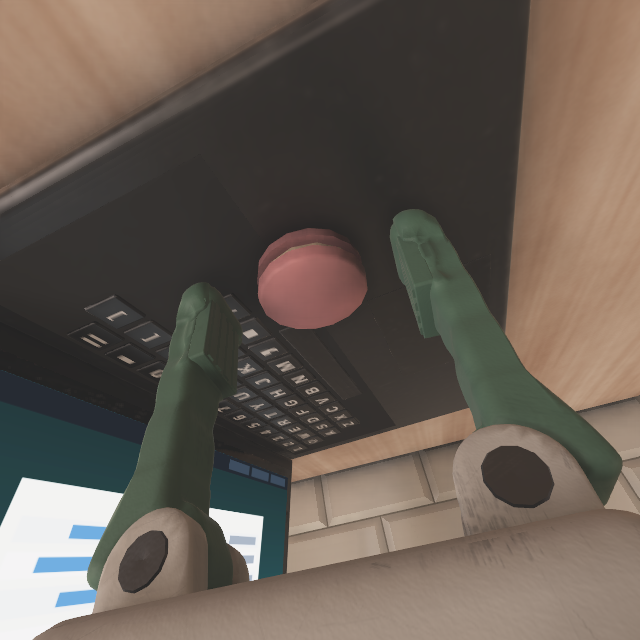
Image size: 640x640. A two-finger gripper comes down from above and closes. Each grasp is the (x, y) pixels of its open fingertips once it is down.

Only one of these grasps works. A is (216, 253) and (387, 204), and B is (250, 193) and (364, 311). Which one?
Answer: B

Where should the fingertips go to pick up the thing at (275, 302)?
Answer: [[231, 286], [385, 255]]

